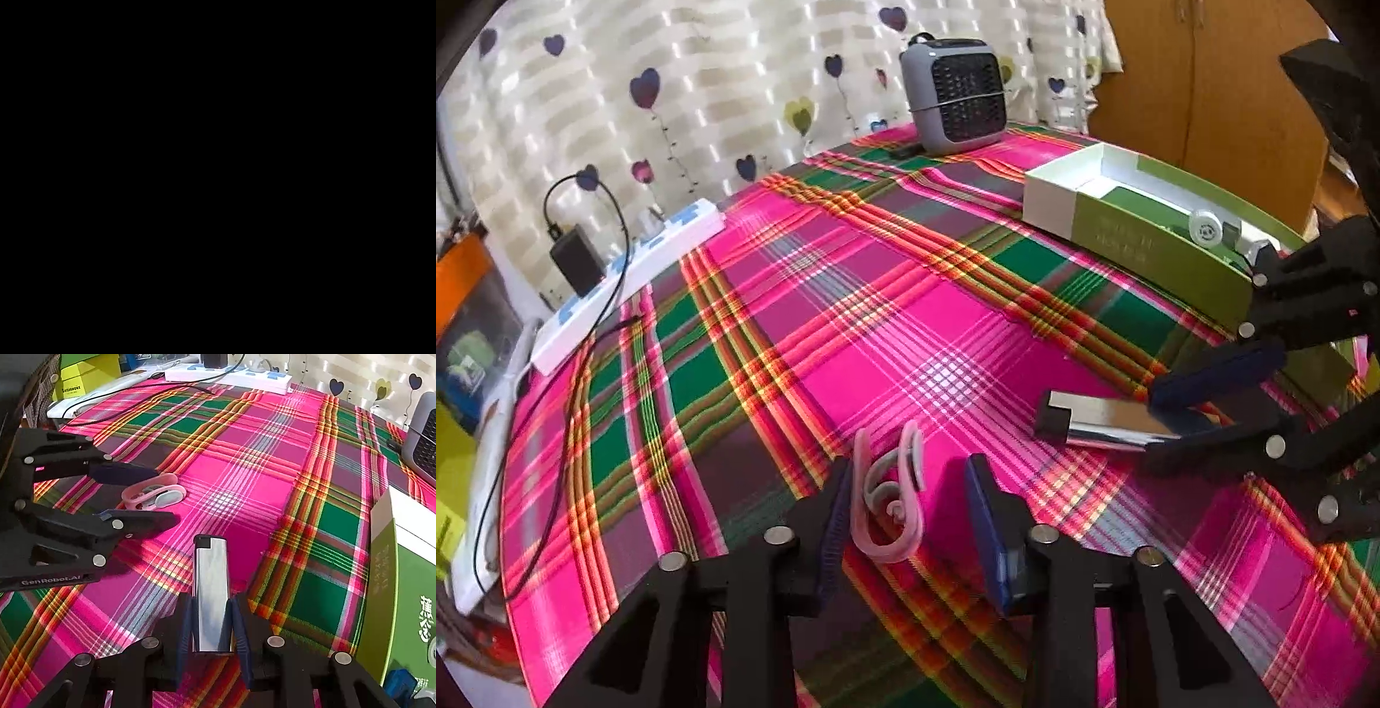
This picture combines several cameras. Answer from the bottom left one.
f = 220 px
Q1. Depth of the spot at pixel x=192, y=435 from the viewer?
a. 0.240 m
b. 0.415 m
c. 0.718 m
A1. a

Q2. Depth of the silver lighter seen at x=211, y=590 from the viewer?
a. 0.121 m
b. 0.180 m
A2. a

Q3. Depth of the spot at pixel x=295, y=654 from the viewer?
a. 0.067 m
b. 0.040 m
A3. a

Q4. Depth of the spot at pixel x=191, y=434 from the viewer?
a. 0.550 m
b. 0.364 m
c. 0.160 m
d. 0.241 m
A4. d

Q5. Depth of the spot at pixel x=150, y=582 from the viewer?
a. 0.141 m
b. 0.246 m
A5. a

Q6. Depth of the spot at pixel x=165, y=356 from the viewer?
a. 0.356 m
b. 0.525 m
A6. b

